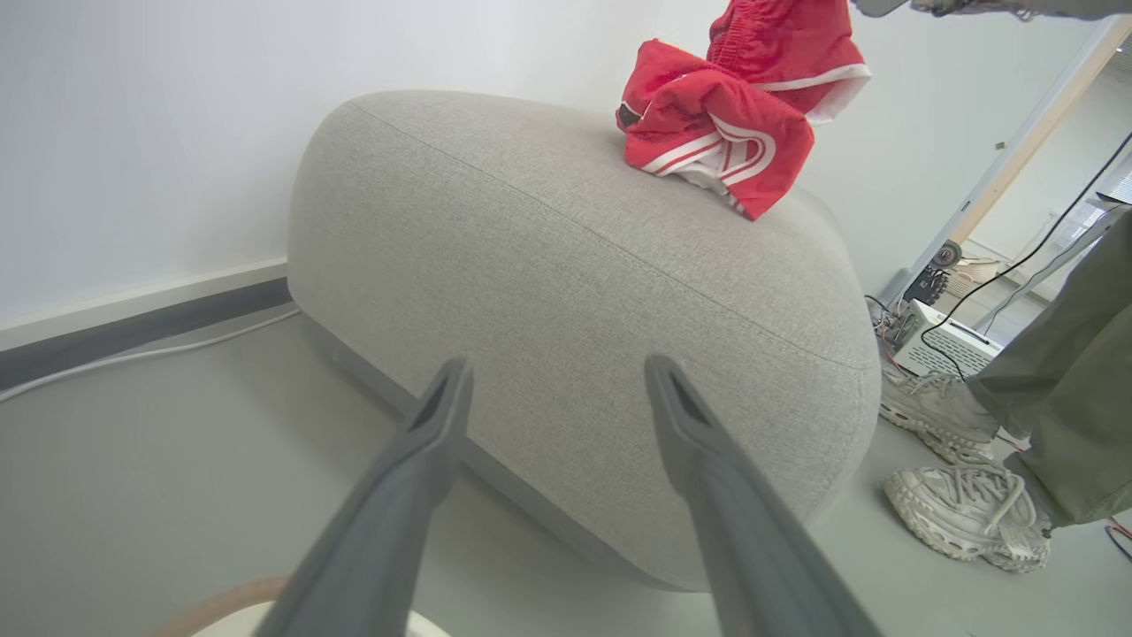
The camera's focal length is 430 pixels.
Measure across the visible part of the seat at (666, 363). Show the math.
Actual size ~ 52.9 cm
Edges: (290, 216), (869, 443)
Size in pixels = sqrt((869 - 290)**2 + (443 - 216)**2) = 622 px
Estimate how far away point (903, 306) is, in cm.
137.0
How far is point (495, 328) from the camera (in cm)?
33.8
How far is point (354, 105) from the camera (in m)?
0.38
